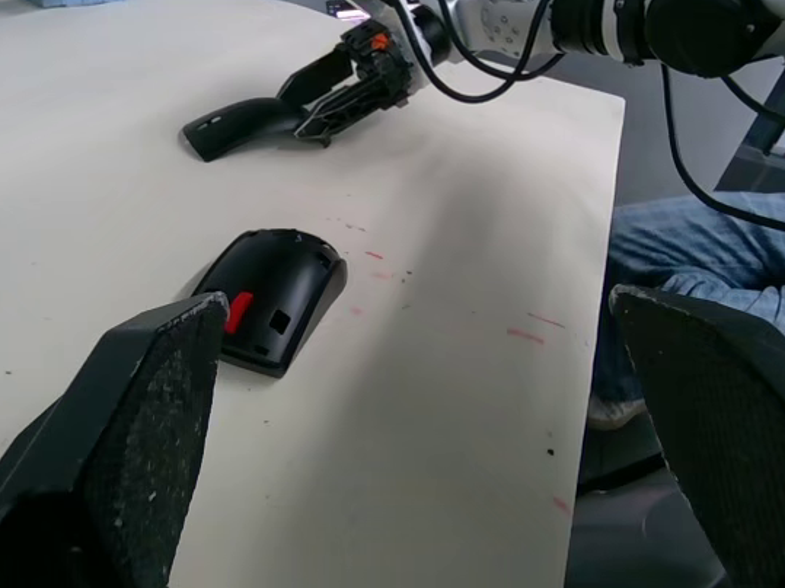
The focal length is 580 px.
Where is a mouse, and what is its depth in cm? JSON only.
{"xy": [281, 280], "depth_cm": 26.8}
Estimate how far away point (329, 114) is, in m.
0.420
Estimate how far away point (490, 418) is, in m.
0.256
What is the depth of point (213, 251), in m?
0.321
